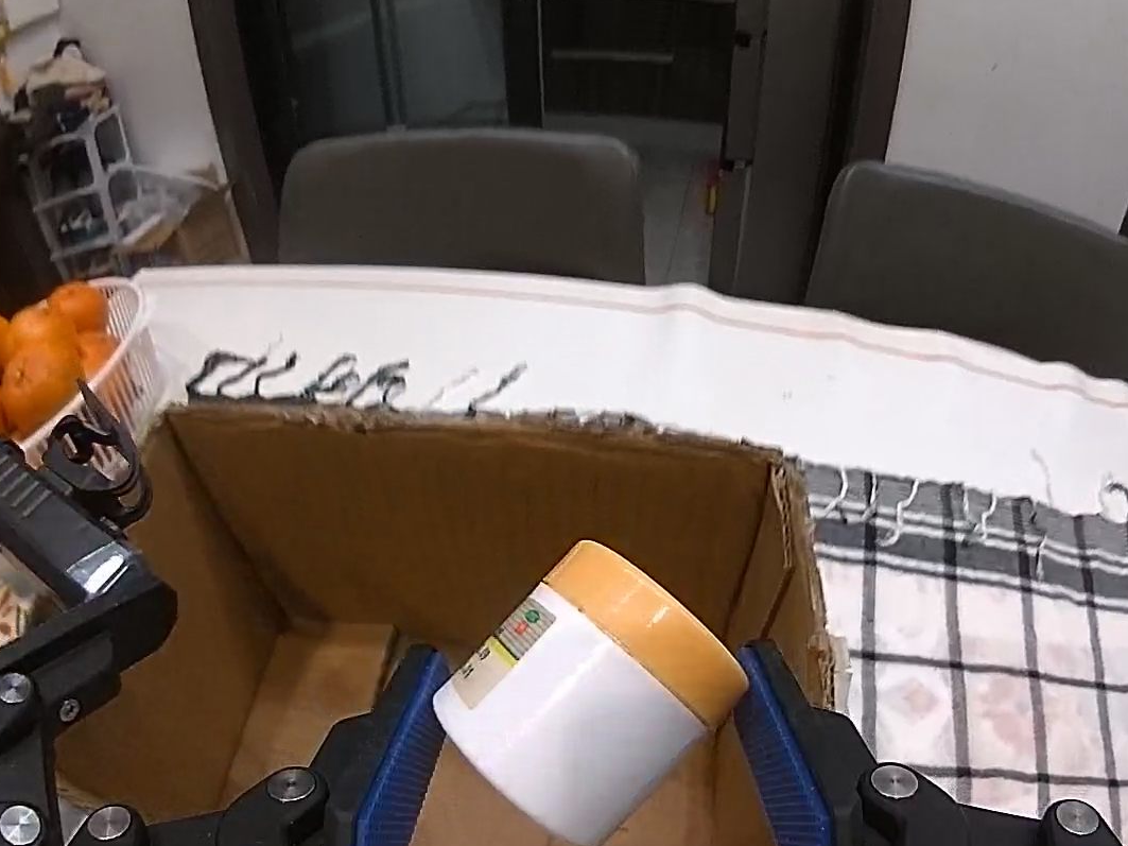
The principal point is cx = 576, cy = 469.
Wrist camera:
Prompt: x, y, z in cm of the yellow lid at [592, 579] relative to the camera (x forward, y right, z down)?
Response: (10.0, 0.1, 1.4)

